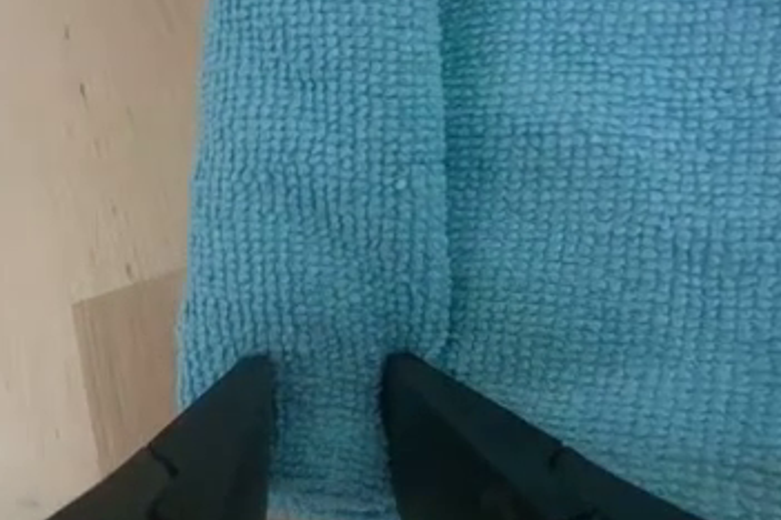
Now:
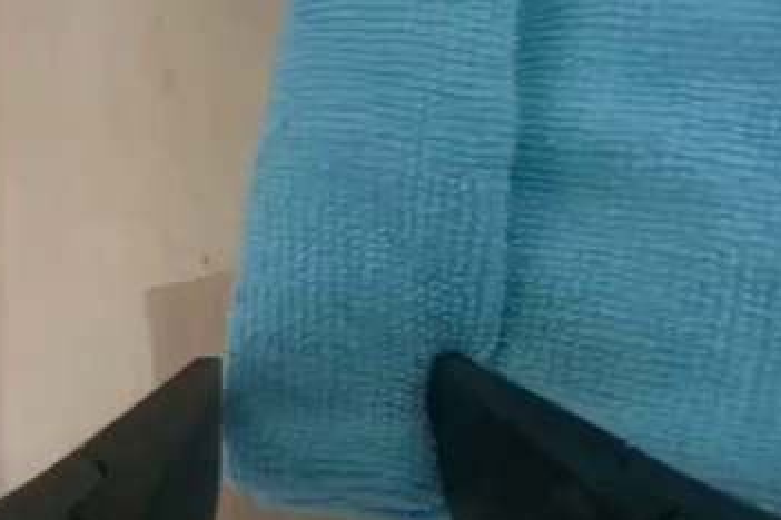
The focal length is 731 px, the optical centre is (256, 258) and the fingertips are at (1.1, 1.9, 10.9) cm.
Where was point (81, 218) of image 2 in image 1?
[5, 238]
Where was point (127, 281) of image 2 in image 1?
[55, 297]
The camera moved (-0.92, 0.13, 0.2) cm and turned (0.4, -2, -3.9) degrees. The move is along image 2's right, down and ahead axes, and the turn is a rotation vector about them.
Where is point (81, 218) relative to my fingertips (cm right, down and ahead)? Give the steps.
Match in image 1: (5, 238)
Lens distortion: small
With the camera's turn undone = (5, 238) rotated by (-0.4, 2, 3.9) degrees = (35, 227)
Parallax in x = 35 - 81 = -46 px
Pixels from centre = 35 - 256 = -221 px
Depth = (focal length * move right - pixels from centre * move ahead) / parallax = (731 * (-0.92) - (-221) * 0.2) / (-46) = (-672.52 - (-44.2)) / (-46) = -628.32 / (-46) = 13.7 cm
Right of the camera = (x - centre x) * depth / focal length = (81 - 256) * 13.7 / 731 = -3.3 cm
Down from the camera = (y - centre y) * depth / focal length = (218 - 258) * 13.7 / 731 = -0.7 cm
From the fingertips = (right, down, depth) - fingertips = (-3.3, -0.7, 13.7) - (1.1, 1.9, 10.9) = (-4.4, -2.6, 2.8) cm
If I closed now, would that point be between the fingertips? no
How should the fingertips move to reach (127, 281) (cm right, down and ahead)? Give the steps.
Match in image 1: (55, 297)
Lens distortion: small
With the camera's turn undone = (55, 297) rotated by (-0.4, 2, 3.9) degrees = (80, 289)
Parallax in x = 80 - 127 = -47 px
Pixels from centre = 80 - 256 = -176 px
Depth = (focal length * move right - pixels from centre * move ahead) / parallax = (731 * (-0.92) - (-176) * 0.2) / (-47) = (-672.52 - (-35.2)) / (-47) = -637.32 / (-47) = 13.6 cm
Right of the camera = (x - centre x) * depth / focal length = (127 - 256) * 13.6 / 731 = -2.4 cm
Down from the camera = (y - centre y) * depth / focal length = (281 - 258) * 13.6 / 731 = 0.4 cm
From the fingertips = (right, down, depth) - fingertips = (-2.4, 0.4, 13.6) - (1.1, 1.9, 10.9) = (-3.5, -1.5, 2.7) cm
If I closed now, would that point be between the fingertips? no
